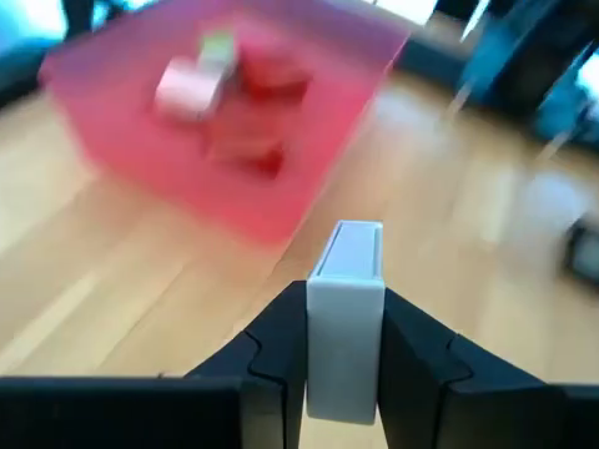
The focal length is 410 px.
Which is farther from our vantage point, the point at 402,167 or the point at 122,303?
the point at 402,167

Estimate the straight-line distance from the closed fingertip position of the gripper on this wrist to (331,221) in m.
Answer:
0.195

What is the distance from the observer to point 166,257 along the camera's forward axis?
0.257 meters

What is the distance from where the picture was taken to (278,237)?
0.284m

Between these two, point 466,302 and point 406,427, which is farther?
point 466,302

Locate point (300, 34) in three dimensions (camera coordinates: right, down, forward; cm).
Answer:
(0.1, -20.2, 42.9)

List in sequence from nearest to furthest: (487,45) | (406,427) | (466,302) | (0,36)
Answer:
(406,427) → (466,302) → (0,36) → (487,45)

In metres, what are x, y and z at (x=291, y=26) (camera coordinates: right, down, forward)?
(-0.009, -0.209, 0.428)

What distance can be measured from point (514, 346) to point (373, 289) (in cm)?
23.3

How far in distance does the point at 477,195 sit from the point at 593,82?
0.690ft

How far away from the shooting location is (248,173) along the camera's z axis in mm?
311

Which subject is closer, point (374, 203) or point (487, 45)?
point (374, 203)

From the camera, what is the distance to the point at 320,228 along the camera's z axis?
295mm

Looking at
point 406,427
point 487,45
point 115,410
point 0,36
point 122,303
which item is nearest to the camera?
point 115,410

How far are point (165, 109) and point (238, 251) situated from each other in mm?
145

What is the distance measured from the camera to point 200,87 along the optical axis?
32.5cm

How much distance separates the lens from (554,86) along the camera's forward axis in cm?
41.4

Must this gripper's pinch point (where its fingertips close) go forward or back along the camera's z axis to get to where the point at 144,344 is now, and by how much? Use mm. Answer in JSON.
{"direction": "forward", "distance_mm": 112}

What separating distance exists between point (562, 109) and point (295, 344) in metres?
0.470

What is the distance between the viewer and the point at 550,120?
42.0cm

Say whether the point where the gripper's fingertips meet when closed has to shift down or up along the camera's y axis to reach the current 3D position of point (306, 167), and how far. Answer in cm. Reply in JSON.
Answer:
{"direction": "up", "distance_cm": 6.7}

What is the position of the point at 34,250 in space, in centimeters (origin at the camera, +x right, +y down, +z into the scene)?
(-16.1, 1.6, 24.2)

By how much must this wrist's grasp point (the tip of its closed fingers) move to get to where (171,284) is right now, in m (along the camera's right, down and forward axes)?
(-0.088, 0.017, 0.137)

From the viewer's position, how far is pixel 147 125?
1.071ft

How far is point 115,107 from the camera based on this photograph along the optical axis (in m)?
0.320

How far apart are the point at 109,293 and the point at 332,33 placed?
1.089 ft

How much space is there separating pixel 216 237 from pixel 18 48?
25.9cm
